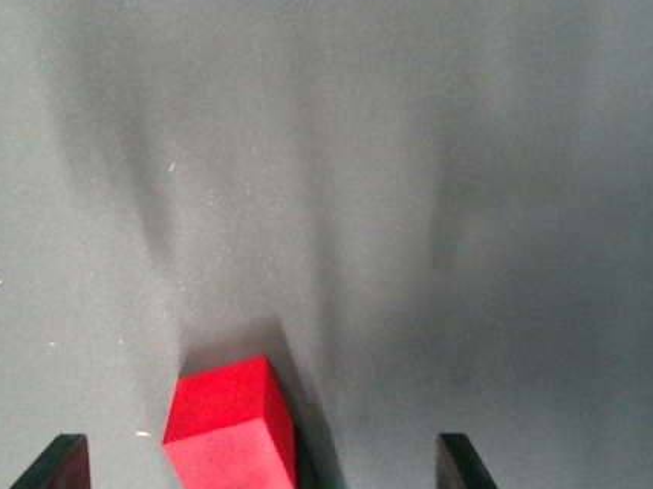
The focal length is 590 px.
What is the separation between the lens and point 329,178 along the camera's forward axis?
0.191m

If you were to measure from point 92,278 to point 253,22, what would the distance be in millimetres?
99

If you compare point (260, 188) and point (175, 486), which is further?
point (175, 486)

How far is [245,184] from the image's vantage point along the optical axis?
0.189 metres

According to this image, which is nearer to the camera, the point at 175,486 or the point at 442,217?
the point at 442,217

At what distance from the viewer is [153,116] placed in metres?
0.179

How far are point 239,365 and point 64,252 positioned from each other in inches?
2.83

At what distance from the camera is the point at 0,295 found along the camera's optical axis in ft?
0.642

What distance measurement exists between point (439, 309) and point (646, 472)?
123 mm

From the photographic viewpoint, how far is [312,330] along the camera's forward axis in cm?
21.2

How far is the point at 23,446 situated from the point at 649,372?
0.793 feet

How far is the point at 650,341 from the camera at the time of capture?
227mm

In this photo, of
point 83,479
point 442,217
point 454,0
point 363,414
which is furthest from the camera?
point 363,414

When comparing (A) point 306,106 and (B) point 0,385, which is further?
(B) point 0,385

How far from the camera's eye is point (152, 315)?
204 mm

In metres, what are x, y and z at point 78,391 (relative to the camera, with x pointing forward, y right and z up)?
(0.213, -0.092, -0.055)

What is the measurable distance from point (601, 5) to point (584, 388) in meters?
0.138

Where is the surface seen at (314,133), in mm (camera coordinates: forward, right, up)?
(185, -4, 35)

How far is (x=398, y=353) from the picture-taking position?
0.718ft

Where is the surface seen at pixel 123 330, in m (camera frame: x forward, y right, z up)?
(0.205, -0.072, -0.031)

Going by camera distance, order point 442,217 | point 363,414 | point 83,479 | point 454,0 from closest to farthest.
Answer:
1. point 83,479
2. point 454,0
3. point 442,217
4. point 363,414

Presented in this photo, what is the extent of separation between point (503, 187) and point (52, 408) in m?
0.180

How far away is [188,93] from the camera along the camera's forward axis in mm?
177
